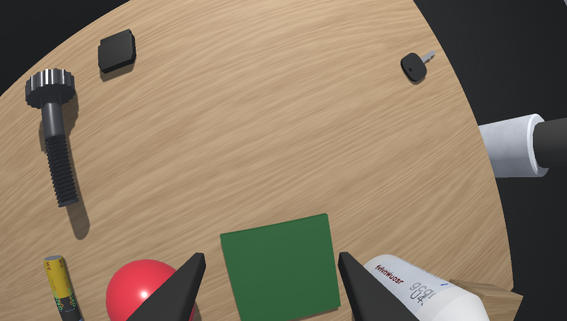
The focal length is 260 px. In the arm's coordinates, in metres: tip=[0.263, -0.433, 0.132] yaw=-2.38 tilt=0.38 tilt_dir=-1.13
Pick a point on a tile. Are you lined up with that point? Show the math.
Tile: at (283, 269)
Where the gripper would land: (259, 223)
Offset right in the picture ≈ 0.018 m
Offset up in the picture ≈ -0.038 m
Picture right, in the arm's axes = (cos(yaw), sin(yaw)) = (cos(-2.38), sin(-2.38)) = (-0.724, -0.690)
Picture up, in the arm's axes = (-sin(yaw), cos(yaw)) = (0.690, -0.724)
Move = offset right · picture right + offset up · picture up = 0.018 · (-0.724, -0.690) + (-0.038) · (0.690, -0.724) = (-0.039, 0.015) m
Goal = tip + move = (0.263, -0.433) + (-0.039, 0.015) = (0.224, -0.418) m
Length of the move = √((-0.039)² + 0.015²) = 0.042 m
Lined up (within 0.02 m)? 0.042 ≥ 0.02, so no
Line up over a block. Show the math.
Block: at (493, 299)
Where the gripper would land: (259, 223)
Offset right in the picture ≈ 0.221 m
Offset up in the picture ≈ -0.093 m
Picture right, in the arm's axes = (cos(yaw), sin(yaw)) = (cos(-2.38), sin(-2.38)) = (-0.724, -0.690)
Picture up, in the arm's axes = (-sin(yaw), cos(yaw)) = (0.690, -0.724)
Move = offset right · picture right + offset up · picture up = 0.221 · (-0.724, -0.690) + (-0.093) · (0.690, -0.724) = (-0.224, -0.085) m
Goal = tip + move = (0.263, -0.433) + (-0.224, -0.085) = (0.039, -0.518) m
Length of the move = √((-0.224)² + (-0.085)²) = 0.240 m
Lined up before moving (within 0.02 m)? 0.240 ≥ 0.02, so no
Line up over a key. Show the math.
Key: at (415, 65)
Where the gripper would land: (259, 223)
Offset right in the picture ≈ 0.153 m
Offset up in the picture ≈ 0.142 m
Picture right, in the arm's axes = (cos(yaw), sin(yaw)) = (cos(-2.38), sin(-2.38)) = (-0.724, -0.690)
Picture up, in the arm's axes = (-sin(yaw), cos(yaw)) = (0.690, -0.724)
Move = offset right · picture right + offset up · picture up = 0.153 · (-0.724, -0.690) + 0.142 · (0.690, -0.724) = (-0.013, -0.208) m
Goal = tip + move = (0.263, -0.433) + (-0.013, -0.208) = (0.250, -0.641) m
Length of the move = √((-0.013)² + (-0.208)²) = 0.208 m
Lined up before moving (within 0.02 m)? 0.208 ≥ 0.02, so no
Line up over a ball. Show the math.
Ball: at (136, 287)
Where the gripper would land: (259, 223)
Offset right in the picture ≈ -0.081 m
Offset up in the picture ≈ -0.032 m
Picture right, in the arm's axes = (cos(yaw), sin(yaw)) = (cos(-2.38), sin(-2.38)) = (-0.724, -0.690)
Picture up, in the arm's axes = (-sin(yaw), cos(yaw)) = (0.690, -0.724)
Move = offset right · picture right + offset up · picture up = -0.081 · (-0.724, -0.690) + (-0.032) · (0.690, -0.724) = (0.037, 0.079) m
Goal = tip + move = (0.263, -0.433) + (0.037, 0.079) = (0.300, -0.354) m
Length of the move = √(0.037² + 0.079²) = 0.087 m
Lined up before moving (within 0.02 m)? 0.087 ≥ 0.02, so no
